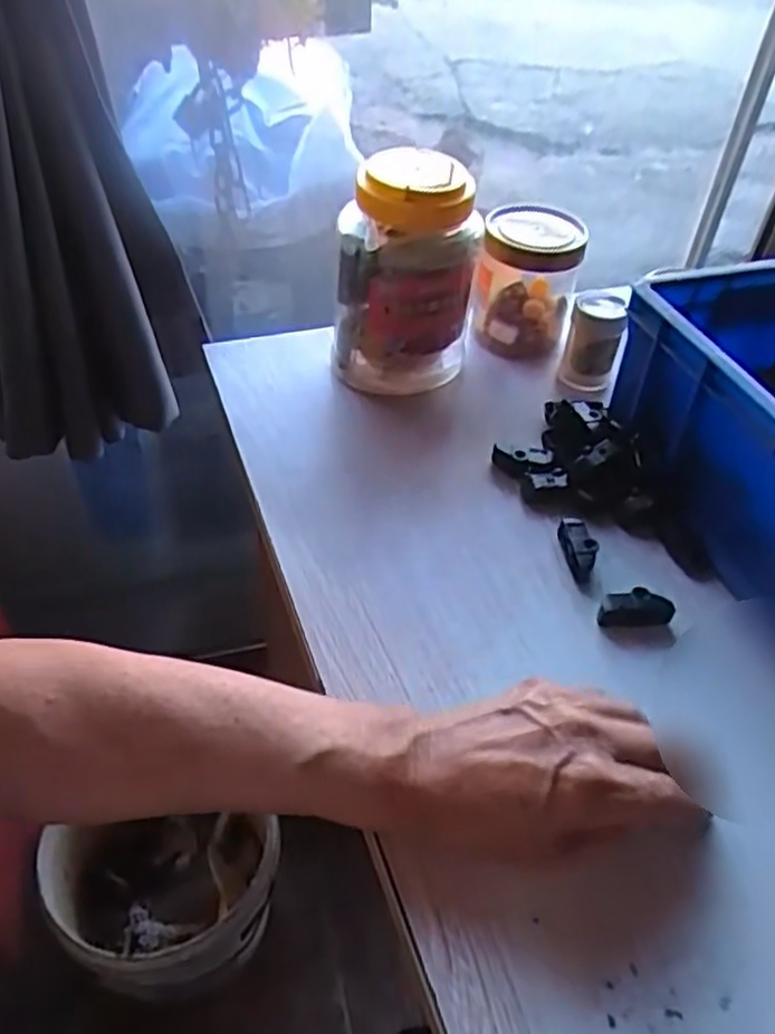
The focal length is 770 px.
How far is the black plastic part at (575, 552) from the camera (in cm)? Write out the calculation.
Edges: (562, 518), (588, 583)
True size ≈ 4.7 cm
Apparent size = √((588 − 562)² + (583 − 518)²) = 70 px
Distance from the camera = focal length × true size ÷ apparent size = 770 × 4.7 ÷ 70 = 51.7 cm
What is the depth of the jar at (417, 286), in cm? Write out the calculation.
Edges: (413, 146), (403, 395)
True size ≈ 19.8 cm
Apparent size = √((413 − 403)² + (395 − 146)²) = 249 px
Distance from the camera = focal length × true size ÷ apparent size = 770 × 19.8 ÷ 249 = 61.2 cm
